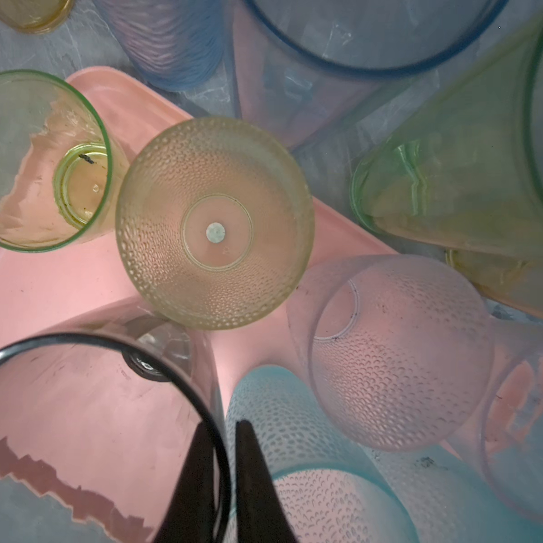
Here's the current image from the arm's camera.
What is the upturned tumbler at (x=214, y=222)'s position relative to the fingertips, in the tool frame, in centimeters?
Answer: 0.7 cm to the left, 4.9 cm up and 5.0 cm forward
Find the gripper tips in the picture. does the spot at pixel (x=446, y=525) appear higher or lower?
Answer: lower
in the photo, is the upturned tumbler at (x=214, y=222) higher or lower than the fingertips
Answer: higher
